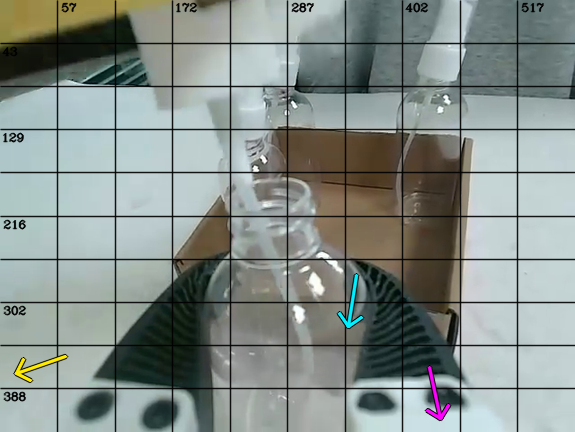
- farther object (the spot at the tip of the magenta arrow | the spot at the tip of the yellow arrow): the spot at the tip of the yellow arrow
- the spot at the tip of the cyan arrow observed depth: 11.4 centimeters
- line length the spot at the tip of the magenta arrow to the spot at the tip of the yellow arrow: 29.9 centimeters
